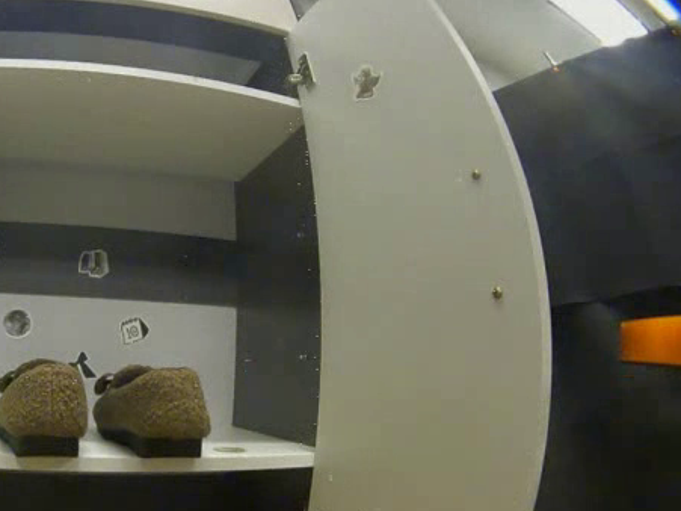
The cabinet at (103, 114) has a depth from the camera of 556mm.
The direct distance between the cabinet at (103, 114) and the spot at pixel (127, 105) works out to 40mm.
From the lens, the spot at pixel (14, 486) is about 444mm away.
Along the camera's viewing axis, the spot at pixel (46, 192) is 640mm out.
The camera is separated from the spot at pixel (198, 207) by 782mm.
